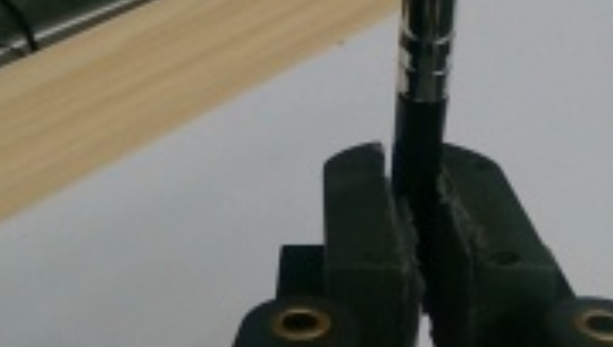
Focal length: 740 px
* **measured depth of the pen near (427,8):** 0.091 m
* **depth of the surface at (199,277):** 0.300 m
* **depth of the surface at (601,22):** 0.403 m
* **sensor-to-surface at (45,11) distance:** 1.269 m
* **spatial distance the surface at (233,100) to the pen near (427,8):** 0.267 m
